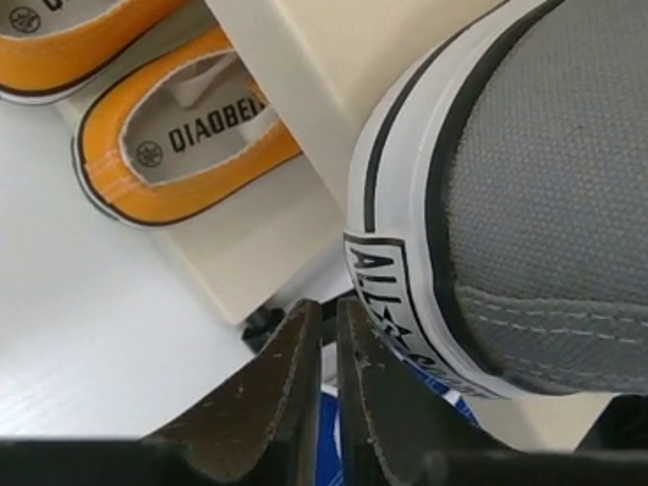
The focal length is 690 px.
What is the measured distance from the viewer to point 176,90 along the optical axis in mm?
260

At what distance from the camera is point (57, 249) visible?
0.324m

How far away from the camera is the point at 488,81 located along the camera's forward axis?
0.111 m

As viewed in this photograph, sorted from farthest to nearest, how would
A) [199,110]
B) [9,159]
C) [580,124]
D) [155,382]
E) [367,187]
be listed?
1. [155,382]
2. [9,159]
3. [199,110]
4. [367,187]
5. [580,124]

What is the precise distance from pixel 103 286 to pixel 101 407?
0.191 feet

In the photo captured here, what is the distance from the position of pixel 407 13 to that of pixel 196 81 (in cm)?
14.8

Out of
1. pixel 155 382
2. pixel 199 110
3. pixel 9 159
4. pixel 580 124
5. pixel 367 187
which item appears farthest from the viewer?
pixel 155 382

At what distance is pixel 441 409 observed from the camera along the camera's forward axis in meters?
0.088

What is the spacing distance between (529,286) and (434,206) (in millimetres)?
19

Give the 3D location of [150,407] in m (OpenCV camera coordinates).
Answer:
(-0.086, 0.081, 0.346)

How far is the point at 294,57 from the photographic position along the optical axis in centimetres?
12.6

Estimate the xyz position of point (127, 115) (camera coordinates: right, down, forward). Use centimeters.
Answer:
(-6.9, -4.5, 24.4)

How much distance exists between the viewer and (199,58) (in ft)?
0.857

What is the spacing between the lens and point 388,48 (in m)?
0.133

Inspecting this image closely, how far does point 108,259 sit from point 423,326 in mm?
251

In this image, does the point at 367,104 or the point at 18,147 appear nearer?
the point at 367,104

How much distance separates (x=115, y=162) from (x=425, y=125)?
164 mm

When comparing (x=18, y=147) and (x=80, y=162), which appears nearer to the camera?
(x=80, y=162)

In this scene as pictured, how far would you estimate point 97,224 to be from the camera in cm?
33.2

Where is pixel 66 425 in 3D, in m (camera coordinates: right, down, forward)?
(-0.121, 0.085, 0.329)

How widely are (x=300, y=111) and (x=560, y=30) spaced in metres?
0.050

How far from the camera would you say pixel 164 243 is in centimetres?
32.2

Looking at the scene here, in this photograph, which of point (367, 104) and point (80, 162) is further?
point (80, 162)
